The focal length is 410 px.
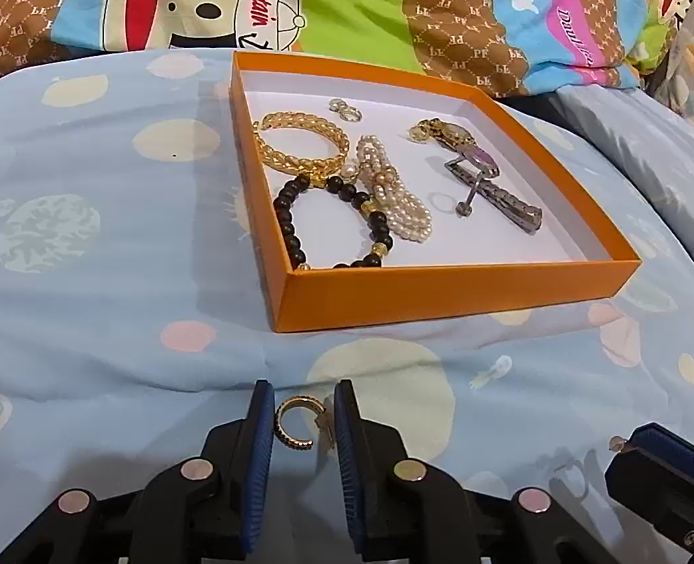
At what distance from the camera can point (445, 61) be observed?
1.456ft

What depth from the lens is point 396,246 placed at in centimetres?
19.0

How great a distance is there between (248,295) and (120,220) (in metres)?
0.069

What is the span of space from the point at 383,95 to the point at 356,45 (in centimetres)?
16.3

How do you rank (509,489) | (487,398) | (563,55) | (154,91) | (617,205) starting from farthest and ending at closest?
(563,55)
(617,205)
(154,91)
(487,398)
(509,489)

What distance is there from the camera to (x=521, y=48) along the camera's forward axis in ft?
1.420

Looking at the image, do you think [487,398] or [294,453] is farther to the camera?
[487,398]

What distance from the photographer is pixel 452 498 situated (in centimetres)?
7.0

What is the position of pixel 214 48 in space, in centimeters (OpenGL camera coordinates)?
(-12.4, 22.9, -33.9)

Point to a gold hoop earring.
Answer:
(288,430)

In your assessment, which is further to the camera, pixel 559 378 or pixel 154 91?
pixel 154 91

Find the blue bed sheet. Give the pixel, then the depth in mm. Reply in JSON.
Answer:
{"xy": [35, 285], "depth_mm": 125}

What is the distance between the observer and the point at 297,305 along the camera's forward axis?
131 millimetres

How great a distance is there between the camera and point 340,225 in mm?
190

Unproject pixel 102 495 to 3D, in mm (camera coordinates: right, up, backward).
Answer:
(-68, -61, -90)

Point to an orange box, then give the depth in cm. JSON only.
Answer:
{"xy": [436, 289], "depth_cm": 14.6}

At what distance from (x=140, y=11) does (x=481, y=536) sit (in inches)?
18.12

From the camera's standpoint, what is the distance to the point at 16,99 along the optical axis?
20.6cm

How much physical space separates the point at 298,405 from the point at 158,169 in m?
0.137

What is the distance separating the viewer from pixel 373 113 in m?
0.283
